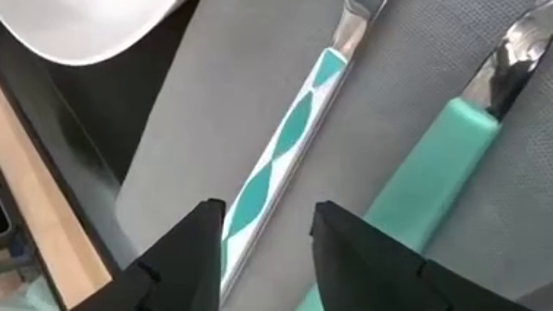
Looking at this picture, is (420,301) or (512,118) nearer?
(420,301)

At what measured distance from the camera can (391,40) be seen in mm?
107

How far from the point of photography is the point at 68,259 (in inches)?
12.71

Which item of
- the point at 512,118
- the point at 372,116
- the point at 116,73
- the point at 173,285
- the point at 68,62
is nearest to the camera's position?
the point at 173,285

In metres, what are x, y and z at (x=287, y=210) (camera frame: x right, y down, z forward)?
(0.003, 0.016, 0.139)

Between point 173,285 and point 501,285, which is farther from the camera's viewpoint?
point 501,285

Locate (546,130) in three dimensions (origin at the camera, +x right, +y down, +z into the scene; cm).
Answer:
(4.8, -0.4, 8.9)

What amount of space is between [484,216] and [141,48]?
0.144 m

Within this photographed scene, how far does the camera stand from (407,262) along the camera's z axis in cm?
7.8

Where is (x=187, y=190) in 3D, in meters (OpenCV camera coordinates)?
(-0.032, 0.012, 0.166)

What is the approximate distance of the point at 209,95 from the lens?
0.149 metres

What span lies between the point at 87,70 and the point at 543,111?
0.657 feet

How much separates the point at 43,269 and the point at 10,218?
0.160 ft

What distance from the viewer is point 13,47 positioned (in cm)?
25.6

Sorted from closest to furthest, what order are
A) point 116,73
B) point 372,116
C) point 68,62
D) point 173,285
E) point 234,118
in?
point 173,285 → point 372,116 → point 234,118 → point 68,62 → point 116,73

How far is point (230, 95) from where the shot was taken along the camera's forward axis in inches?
5.63

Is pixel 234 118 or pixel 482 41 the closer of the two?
pixel 482 41

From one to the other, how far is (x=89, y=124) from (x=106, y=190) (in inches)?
1.44

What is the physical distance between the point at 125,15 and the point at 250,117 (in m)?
0.069

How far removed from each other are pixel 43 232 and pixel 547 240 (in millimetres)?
342

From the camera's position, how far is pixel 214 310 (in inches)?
3.48

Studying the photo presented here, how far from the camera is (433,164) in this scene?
0.103 meters

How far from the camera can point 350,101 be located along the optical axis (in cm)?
11.7
